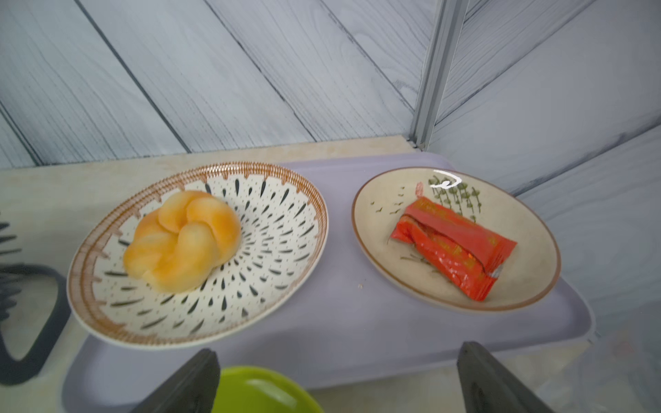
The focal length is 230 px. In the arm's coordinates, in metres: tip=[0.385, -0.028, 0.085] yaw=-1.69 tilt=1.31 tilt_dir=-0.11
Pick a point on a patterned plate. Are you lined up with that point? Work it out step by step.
Patterned plate: at (134, 316)
Where the gripper would land if lowered vertically: (330, 401)
Offset right in the picture ≈ -0.137 m
Offset up in the picture ≈ 0.039 m
Picture right, in the arm's axes = (cos(yaw), sin(yaw)) = (cos(-1.69), sin(-1.69)) = (-0.119, -0.993)
Picture up, in the arm's axes = (-sin(yaw), cos(yaw)) = (0.993, -0.119)
Move = offset right · picture right + offset up · picture up = -0.137 · (-0.119, -0.993) + 0.039 · (0.993, -0.119) = (0.055, 0.131) m
New position = tip + move = (0.385, -0.028) + (0.055, 0.131) = (0.440, 0.103) m
Length of the move = √(0.055² + 0.131²) = 0.142 m
Lined up (within 0.02 m)? 0.142 ≥ 0.02, so no
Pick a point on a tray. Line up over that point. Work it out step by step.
Tray: at (349, 331)
Where the gripper would land if lowered vertically: (330, 401)
Offset right in the picture ≈ 0.014 m
Offset up in the picture ≈ 0.039 m
Picture right, in the arm's axes = (cos(yaw), sin(yaw)) = (cos(-1.69), sin(-1.69)) = (-0.119, -0.993)
Picture up, in the arm's axes = (-sin(yaw), cos(yaw)) = (0.993, -0.119)
Move = offset right · picture right + offset up · picture up = 0.014 · (-0.119, -0.993) + 0.039 · (0.993, -0.119) = (0.037, -0.019) m
New position = tip + move = (0.385, -0.028) + (0.037, -0.019) = (0.422, -0.047) m
Length of the move = √(0.037² + (-0.019)²) = 0.042 m
Lined up before moving (within 0.02 m)? 0.042 ≥ 0.02, so no
